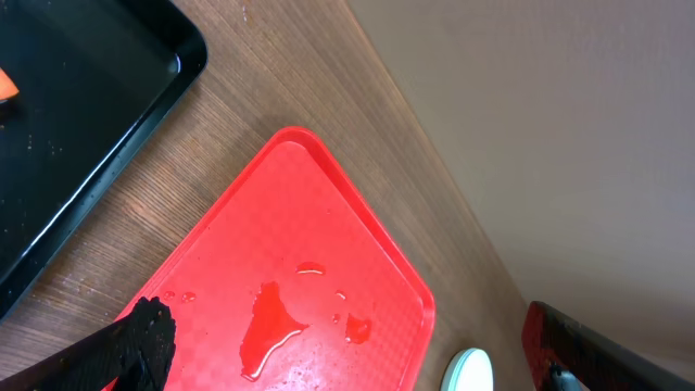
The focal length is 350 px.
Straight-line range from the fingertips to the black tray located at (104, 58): 29 cm.
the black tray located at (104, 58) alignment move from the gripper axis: Left: 18 cm; up: 5 cm.
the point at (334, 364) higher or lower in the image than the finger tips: Lower.
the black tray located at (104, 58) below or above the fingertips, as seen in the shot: Above.
